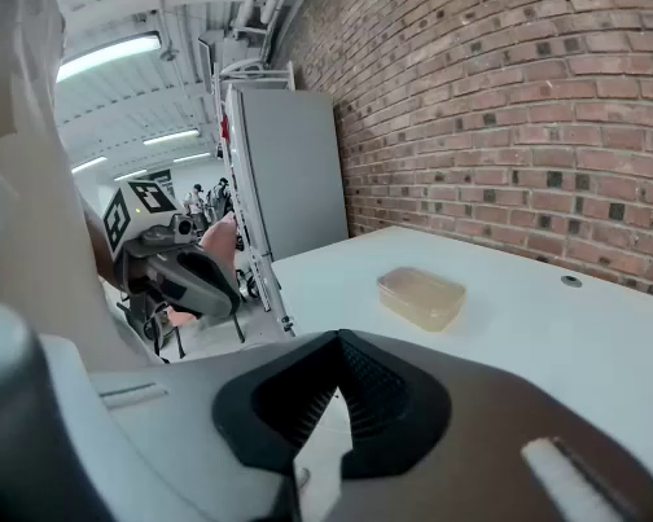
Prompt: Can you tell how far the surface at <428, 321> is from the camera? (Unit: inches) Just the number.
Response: 11.8

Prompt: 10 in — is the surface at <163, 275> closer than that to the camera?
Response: yes

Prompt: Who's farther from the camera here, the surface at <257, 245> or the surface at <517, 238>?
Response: surface at <257, 245>

